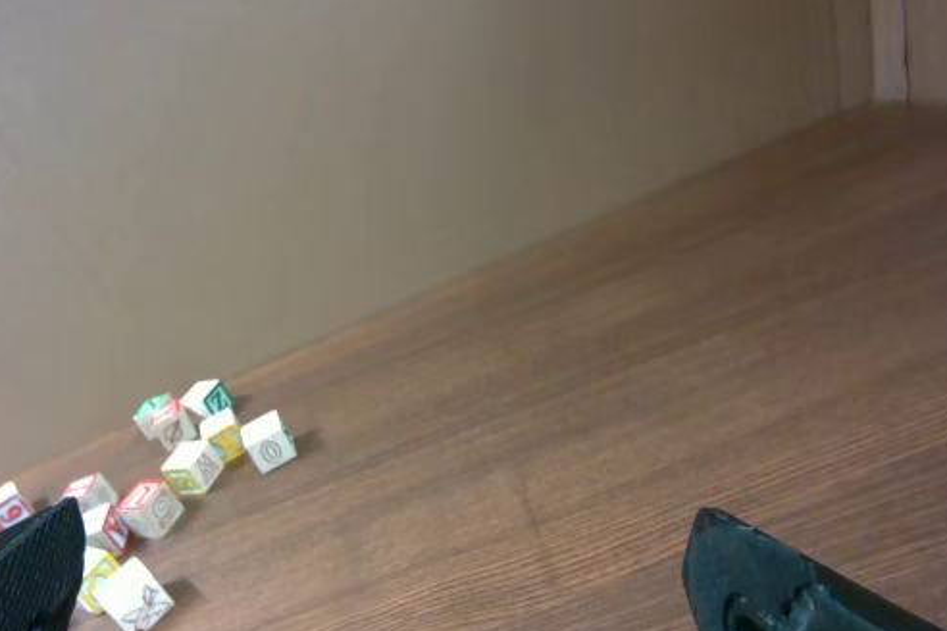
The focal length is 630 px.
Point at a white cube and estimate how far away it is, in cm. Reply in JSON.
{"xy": [264, 435], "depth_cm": 46.2}
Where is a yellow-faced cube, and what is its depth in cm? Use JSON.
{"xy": [222, 426], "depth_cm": 49.8}
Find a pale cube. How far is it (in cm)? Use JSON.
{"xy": [149, 508], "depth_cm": 44.5}
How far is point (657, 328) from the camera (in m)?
0.426
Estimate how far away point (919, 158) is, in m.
0.474
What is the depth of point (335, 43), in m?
0.543
